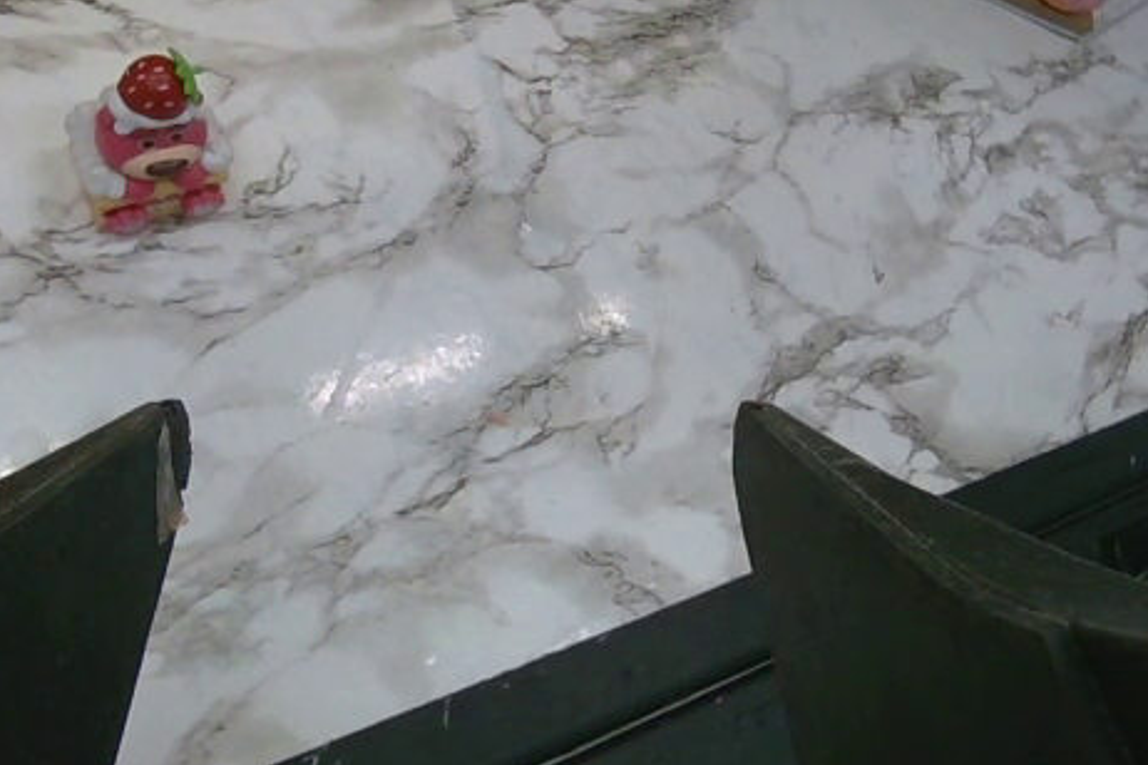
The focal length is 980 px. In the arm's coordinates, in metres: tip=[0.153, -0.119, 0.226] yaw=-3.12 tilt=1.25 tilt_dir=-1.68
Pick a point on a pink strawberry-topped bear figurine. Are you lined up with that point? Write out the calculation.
Pink strawberry-topped bear figurine: at (152, 155)
Going straight down, the gripper lands at: (263, 559)
Offset right in the picture ≈ -0.052 m
Offset up in the picture ≈ 0.126 m
Picture right, in the arm's axes = (cos(yaw), sin(yaw)) = (cos(-3.12), sin(-3.12)) = (-1.000, -0.022)
Picture up, in the arm's axes = (-sin(yaw), cos(yaw)) = (0.022, -1.000)
Move = offset right · picture right + offset up · picture up = -0.052 · (-1.000, -0.022) + 0.126 · (0.022, -1.000) = (0.055, -0.125) m
New position = tip + move = (0.153, -0.119) + (0.055, -0.125) = (0.208, -0.244) m
Length of the move = √(0.055² + (-0.125)²) = 0.137 m
Lined up (within 0.02 m)? 0.137 ≥ 0.02, so no
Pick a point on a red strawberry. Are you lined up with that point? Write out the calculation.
Red strawberry: at (152, 88)
Going straight down, the gripper lands at: (263, 559)
Offset right in the picture ≈ -0.054 m
Offset up in the picture ≈ 0.136 m
Picture right, in the arm's axes = (cos(yaw), sin(yaw)) = (cos(-3.12), sin(-3.12)) = (-1.000, -0.022)
Picture up, in the arm's axes = (-sin(yaw), cos(yaw)) = (0.022, -1.000)
Move = offset right · picture right + offset up · picture up = -0.054 · (-1.000, -0.022) + 0.136 · (0.022, -1.000) = (0.057, -0.135) m
New position = tip + move = (0.153, -0.119) + (0.057, -0.135) = (0.210, -0.254) m
Length of the move = √(0.057² + (-0.135)²) = 0.147 m
Lined up (within 0.02 m)? 0.147 ≥ 0.02, so no
